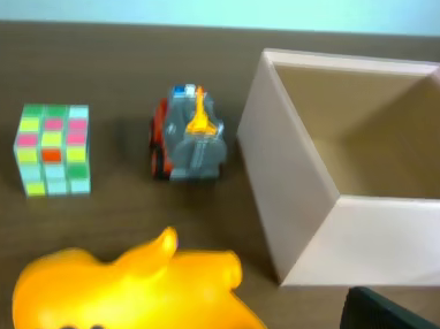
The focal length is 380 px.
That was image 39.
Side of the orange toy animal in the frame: left.
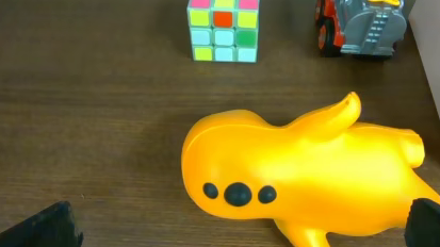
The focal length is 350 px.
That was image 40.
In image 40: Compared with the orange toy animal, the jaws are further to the left in the image.
